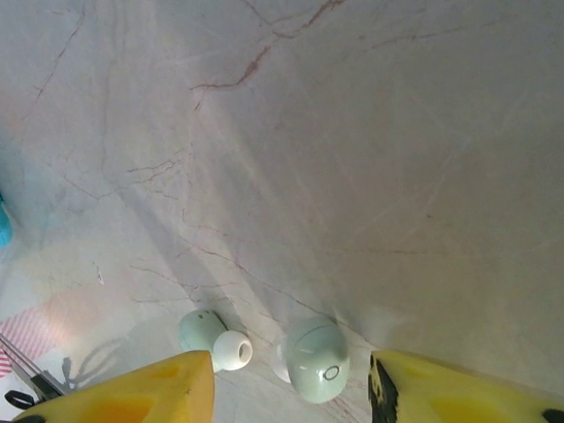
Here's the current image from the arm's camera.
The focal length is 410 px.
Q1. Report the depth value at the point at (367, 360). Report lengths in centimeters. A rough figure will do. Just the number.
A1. 10

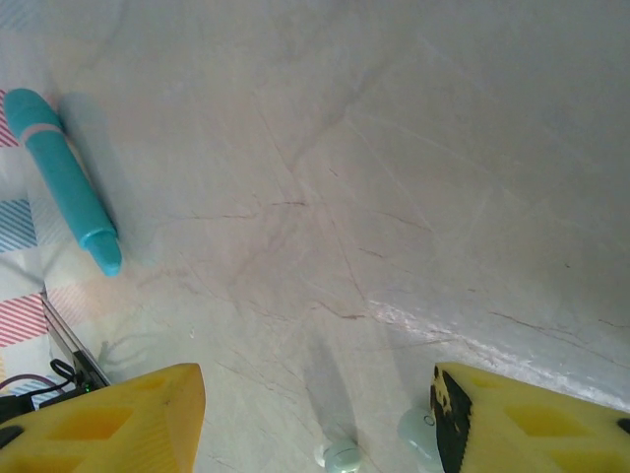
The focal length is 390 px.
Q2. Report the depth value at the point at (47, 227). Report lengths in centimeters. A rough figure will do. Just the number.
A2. 56

